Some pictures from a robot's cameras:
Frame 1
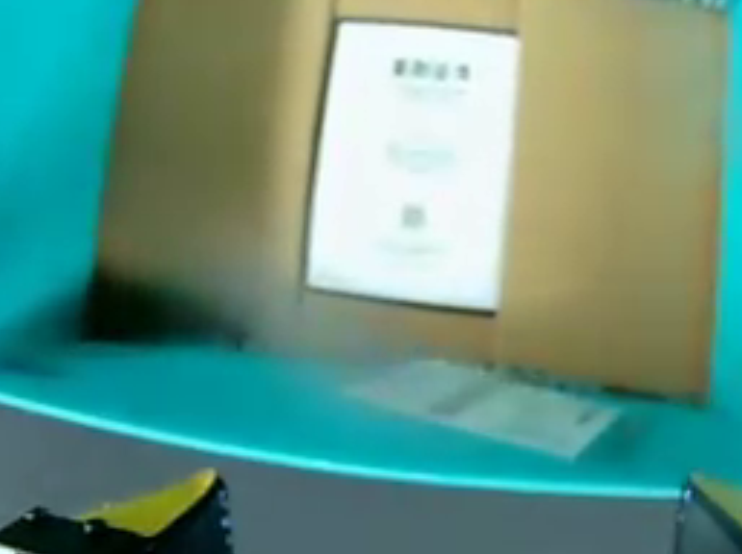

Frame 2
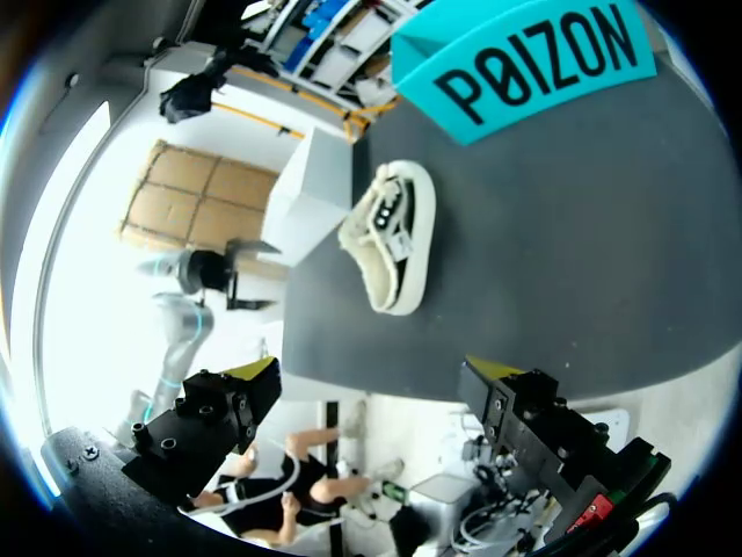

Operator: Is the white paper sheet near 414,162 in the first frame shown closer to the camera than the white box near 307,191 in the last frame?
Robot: yep
